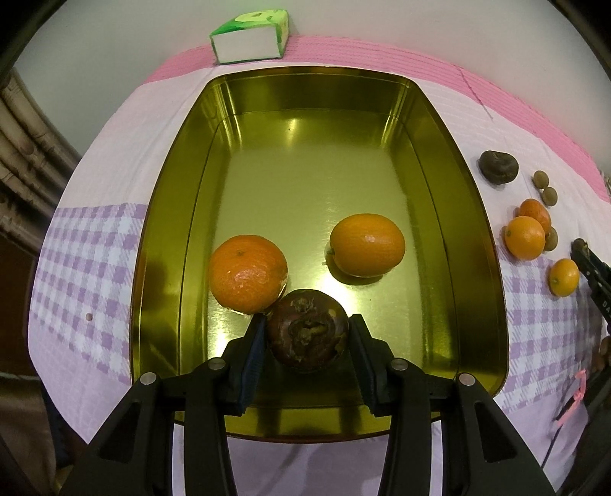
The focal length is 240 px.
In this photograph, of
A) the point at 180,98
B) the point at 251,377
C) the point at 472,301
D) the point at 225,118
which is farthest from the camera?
the point at 180,98

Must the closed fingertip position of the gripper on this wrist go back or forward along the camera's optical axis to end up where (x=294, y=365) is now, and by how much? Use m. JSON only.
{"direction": "back", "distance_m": 0.030}

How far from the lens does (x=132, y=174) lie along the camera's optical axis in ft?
0.550

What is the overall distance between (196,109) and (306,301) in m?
0.153

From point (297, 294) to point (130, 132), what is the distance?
280 millimetres

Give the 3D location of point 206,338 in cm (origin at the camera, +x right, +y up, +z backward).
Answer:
(-5.9, -4.7, -12.4)

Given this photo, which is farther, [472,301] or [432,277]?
[432,277]

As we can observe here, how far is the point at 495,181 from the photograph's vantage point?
0.518ft

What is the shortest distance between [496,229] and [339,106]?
17.7cm

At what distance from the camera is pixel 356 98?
0.562 ft

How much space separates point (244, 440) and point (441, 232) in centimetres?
18.6

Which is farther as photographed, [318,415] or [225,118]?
[225,118]

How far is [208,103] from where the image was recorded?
0.486ft

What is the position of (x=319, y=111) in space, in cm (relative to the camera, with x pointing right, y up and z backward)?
(1.2, 13.4, -18.5)

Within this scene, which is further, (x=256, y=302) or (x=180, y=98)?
(x=180, y=98)

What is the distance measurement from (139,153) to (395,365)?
0.884 ft

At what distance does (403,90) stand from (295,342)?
0.208 meters

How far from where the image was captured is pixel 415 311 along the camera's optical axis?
0.129 meters

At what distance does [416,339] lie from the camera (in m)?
0.124

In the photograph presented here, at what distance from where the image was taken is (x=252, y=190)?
15.6 centimetres

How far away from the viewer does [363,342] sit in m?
0.090

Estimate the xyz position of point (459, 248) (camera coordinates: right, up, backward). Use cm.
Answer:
(9.5, 0.6, -12.3)

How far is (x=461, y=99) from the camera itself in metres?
0.216

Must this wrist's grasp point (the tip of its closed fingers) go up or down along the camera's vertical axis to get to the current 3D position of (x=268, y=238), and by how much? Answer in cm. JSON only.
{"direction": "up", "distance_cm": 4.7}

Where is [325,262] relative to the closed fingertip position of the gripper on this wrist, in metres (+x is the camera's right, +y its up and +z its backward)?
(0.012, 0.032, -0.009)

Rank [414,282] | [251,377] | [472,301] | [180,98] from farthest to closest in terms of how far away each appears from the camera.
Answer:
1. [180,98]
2. [414,282]
3. [472,301]
4. [251,377]

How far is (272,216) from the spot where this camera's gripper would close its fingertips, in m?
0.068
